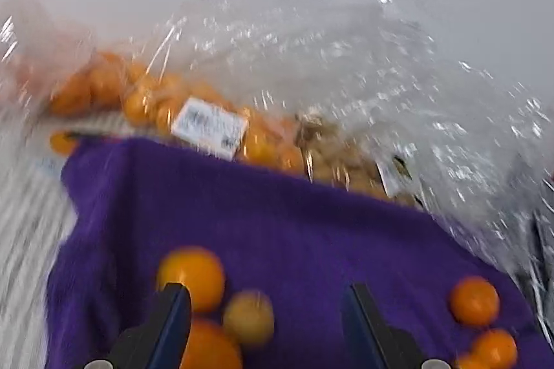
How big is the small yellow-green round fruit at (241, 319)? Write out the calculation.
True size ≈ 2.6 cm
Edges: (223, 319), (274, 319)
Apparent size = 274 - 223 = 51 px
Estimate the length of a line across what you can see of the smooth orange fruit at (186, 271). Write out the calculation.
True size ≈ 3.4 cm
Edges: (164, 257), (222, 294)
Apparent size = sqrt((222 - 164)^2 + (294 - 257)^2) = 69 px
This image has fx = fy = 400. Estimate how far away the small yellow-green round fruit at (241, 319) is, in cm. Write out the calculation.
Distance = focal length * true size / apparent size = 400 * 2.6 / 51 = 20.4 cm
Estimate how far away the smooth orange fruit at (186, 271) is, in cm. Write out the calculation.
Distance = focal length * true size / apparent size = 400 * 3.4 / 69 = 19.7 cm
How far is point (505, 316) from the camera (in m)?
0.28
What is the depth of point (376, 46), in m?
0.37
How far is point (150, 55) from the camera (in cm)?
32.8
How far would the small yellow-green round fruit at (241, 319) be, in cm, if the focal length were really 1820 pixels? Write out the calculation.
Distance = focal length * true size / apparent size = 1820 * 2.6 / 51 = 92.8 cm
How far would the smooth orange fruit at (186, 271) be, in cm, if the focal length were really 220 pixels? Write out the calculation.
Distance = focal length * true size / apparent size = 220 * 3.4 / 69 = 10.8 cm
